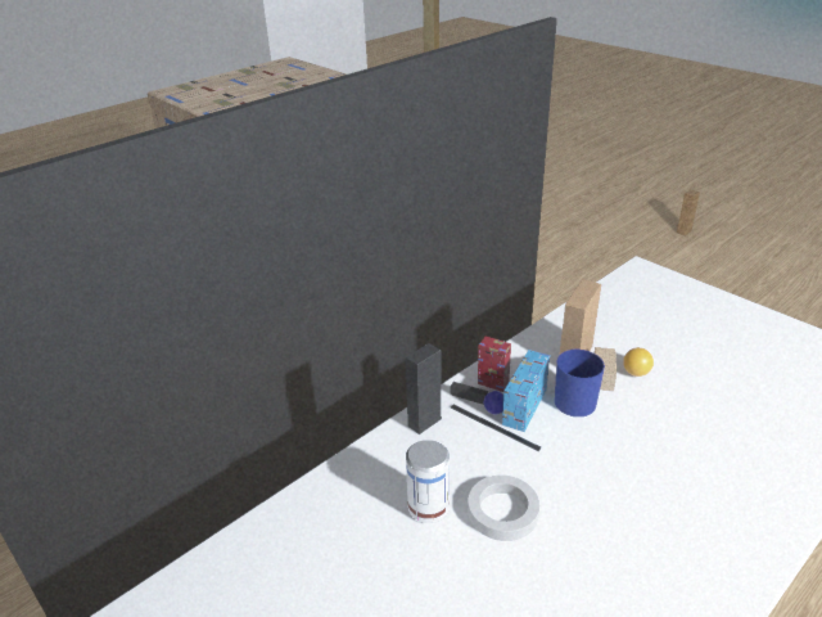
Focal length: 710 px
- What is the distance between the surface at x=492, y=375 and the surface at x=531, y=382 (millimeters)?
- 115 mm
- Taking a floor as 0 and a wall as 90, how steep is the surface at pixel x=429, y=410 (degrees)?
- 90 degrees
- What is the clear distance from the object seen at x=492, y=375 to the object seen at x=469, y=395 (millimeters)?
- 34 mm
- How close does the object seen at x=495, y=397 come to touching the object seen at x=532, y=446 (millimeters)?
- 15 mm
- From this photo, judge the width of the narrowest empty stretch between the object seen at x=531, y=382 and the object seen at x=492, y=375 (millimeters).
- 31 mm
